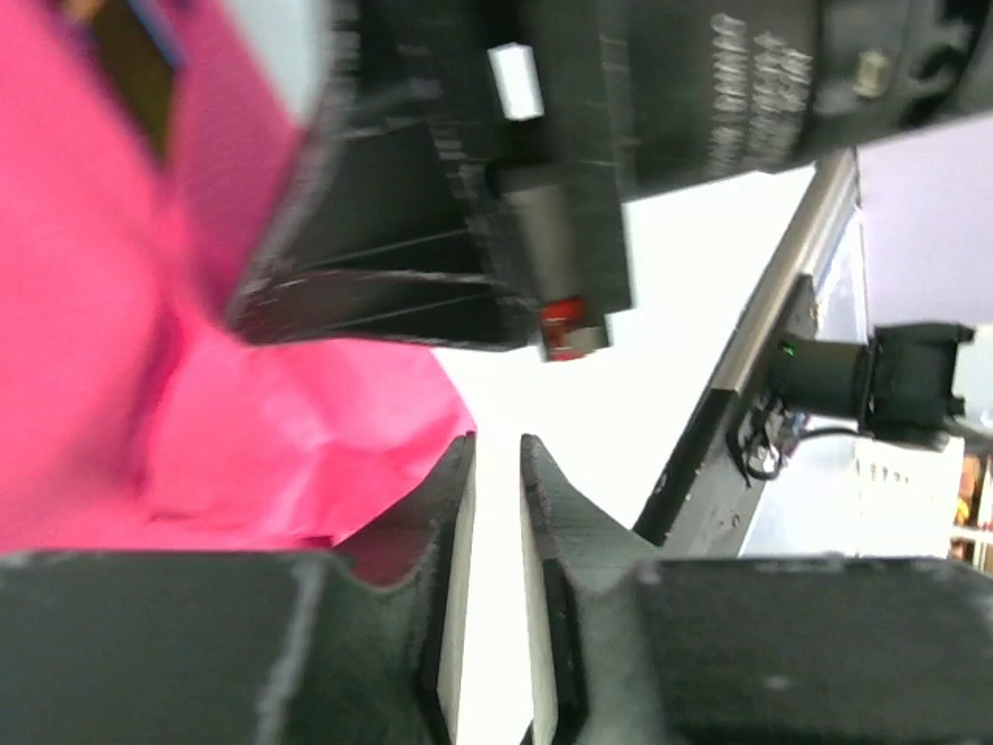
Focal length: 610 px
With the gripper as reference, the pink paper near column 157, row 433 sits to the left.
